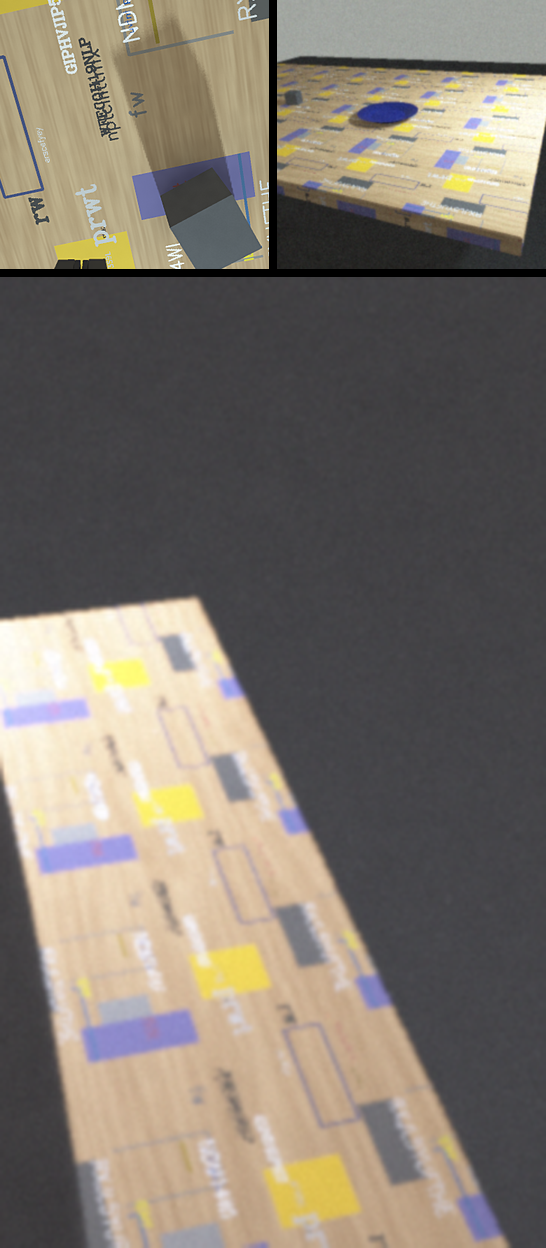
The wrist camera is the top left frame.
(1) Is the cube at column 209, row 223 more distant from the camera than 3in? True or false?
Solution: true
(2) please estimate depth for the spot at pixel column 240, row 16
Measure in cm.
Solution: around 18.3cm
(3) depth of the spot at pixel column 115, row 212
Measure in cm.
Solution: around 21.1cm
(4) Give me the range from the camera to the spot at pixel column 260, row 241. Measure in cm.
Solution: around 22.3cm
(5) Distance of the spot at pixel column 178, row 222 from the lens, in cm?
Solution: around 17.6cm
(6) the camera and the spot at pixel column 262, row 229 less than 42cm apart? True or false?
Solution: true
